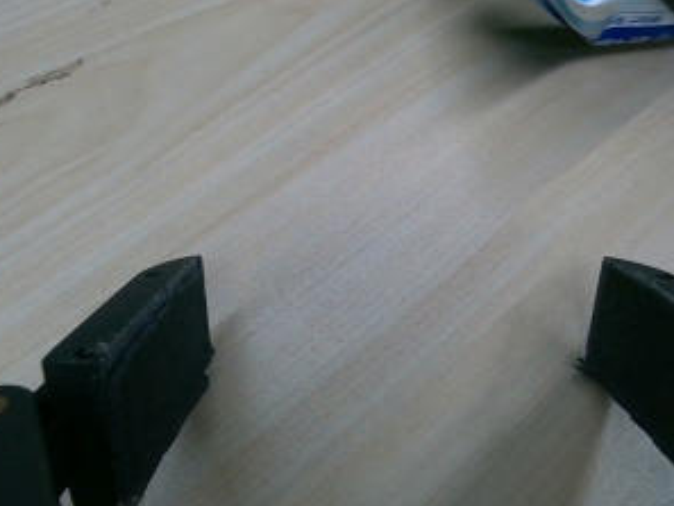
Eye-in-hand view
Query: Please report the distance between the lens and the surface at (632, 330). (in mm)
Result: 78 mm.
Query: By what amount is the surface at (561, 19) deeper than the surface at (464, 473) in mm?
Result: About 32 mm.
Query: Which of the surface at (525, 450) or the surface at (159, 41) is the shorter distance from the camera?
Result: The surface at (525, 450) is the nearer one.
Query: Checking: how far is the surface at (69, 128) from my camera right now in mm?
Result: 140 mm from the camera.
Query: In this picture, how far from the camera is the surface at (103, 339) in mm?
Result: Somewhere near 66 mm.
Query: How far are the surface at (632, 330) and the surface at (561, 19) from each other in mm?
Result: 91 mm or so.
